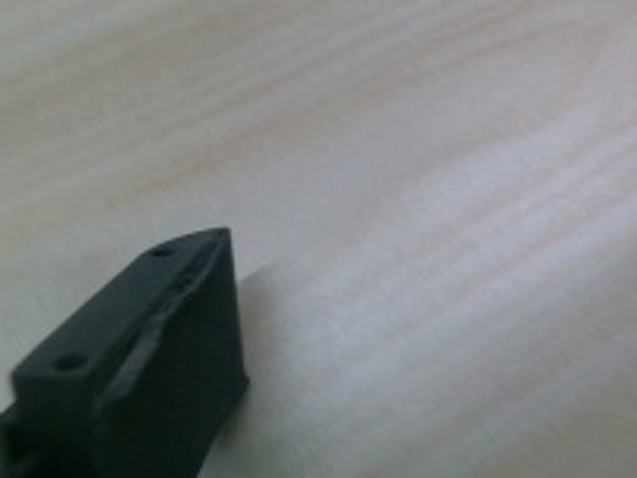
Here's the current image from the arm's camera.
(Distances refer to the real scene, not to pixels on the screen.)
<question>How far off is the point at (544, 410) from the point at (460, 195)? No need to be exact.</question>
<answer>38 millimetres or so.</answer>
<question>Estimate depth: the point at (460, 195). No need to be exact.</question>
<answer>Depth: 113 millimetres.</answer>
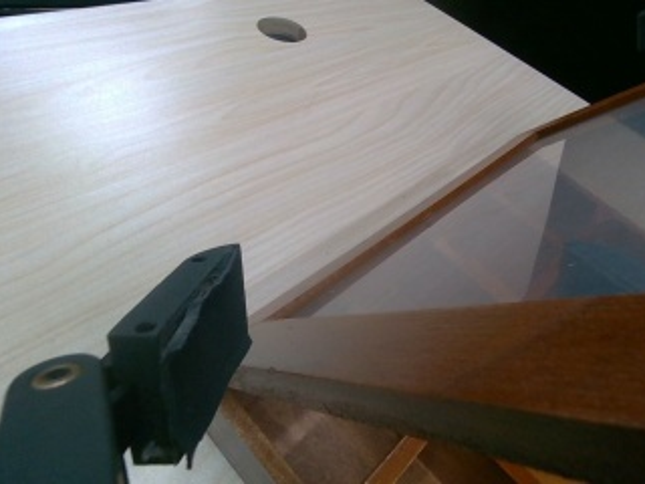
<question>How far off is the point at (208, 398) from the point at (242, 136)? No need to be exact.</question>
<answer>269 millimetres or so.</answer>
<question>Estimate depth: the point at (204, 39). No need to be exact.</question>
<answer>Depth: 396 millimetres.</answer>
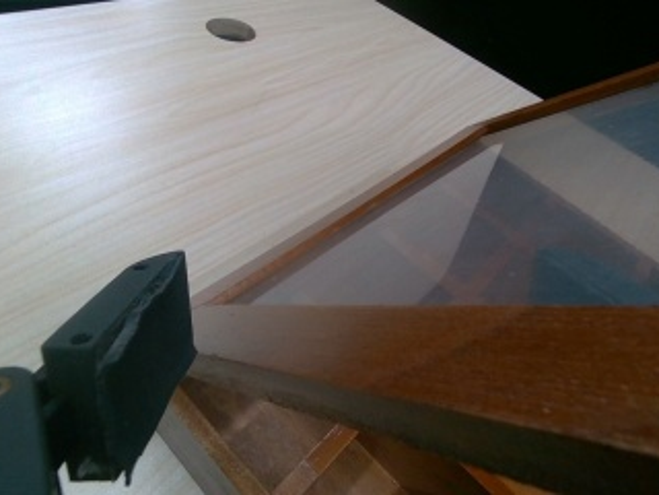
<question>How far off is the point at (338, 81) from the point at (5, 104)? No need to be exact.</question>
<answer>272 millimetres or so.</answer>
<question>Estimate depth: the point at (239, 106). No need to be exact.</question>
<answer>Depth: 358 millimetres.</answer>
